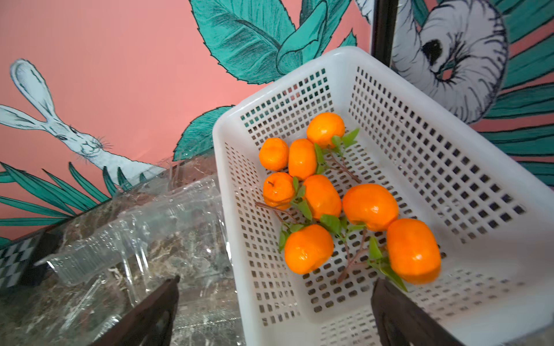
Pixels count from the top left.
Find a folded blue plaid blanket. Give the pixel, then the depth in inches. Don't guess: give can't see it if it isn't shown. can't see it
Tell me how far into the scene the white basket at <449, 167> sits, measured from the camera. Round it. Don't guess: give can't see it if it isn't shown. 8 inches
